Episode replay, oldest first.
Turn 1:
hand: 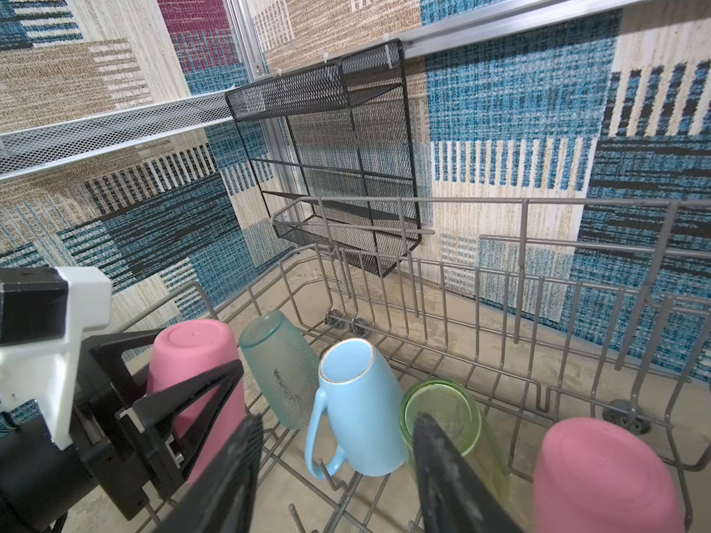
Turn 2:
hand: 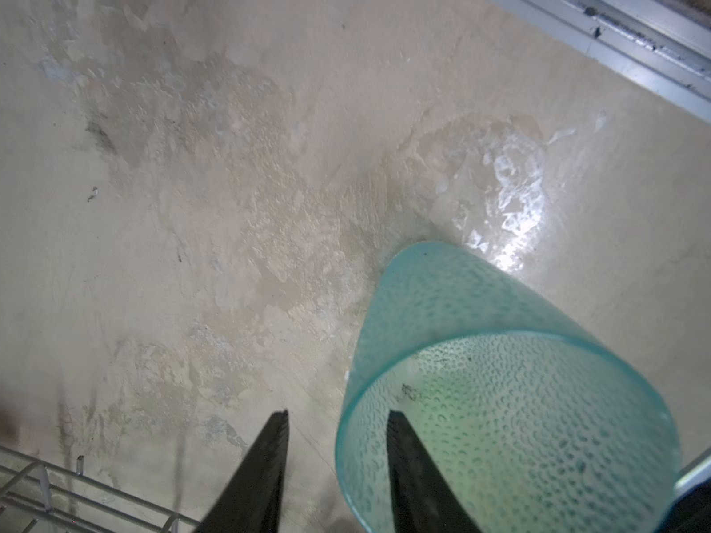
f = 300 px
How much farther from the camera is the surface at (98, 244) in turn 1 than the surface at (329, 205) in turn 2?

37.7 centimetres.

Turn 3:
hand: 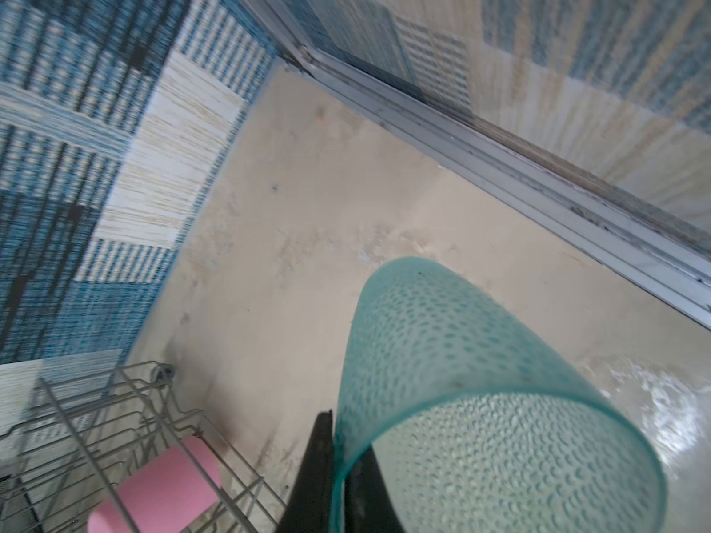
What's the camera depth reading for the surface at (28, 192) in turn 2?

Approximately 19.0 centimetres.

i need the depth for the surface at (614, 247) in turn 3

Approximately 26.3 centimetres.

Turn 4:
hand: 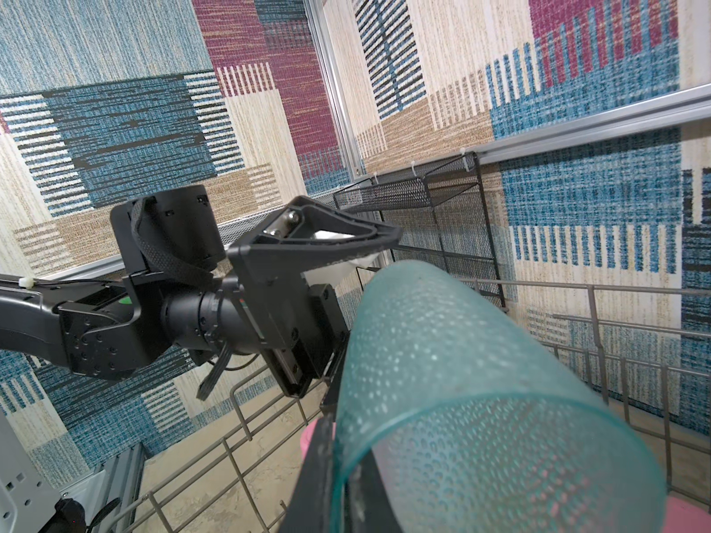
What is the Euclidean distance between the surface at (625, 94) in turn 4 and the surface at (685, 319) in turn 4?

Approximately 27.2 centimetres.

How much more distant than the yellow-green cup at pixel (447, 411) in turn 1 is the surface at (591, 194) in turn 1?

Approximately 14.5 centimetres.

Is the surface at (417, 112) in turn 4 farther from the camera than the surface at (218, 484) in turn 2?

Yes.

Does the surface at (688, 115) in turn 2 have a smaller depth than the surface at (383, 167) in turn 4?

Yes.

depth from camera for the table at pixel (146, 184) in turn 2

Approximately 18.1 centimetres.

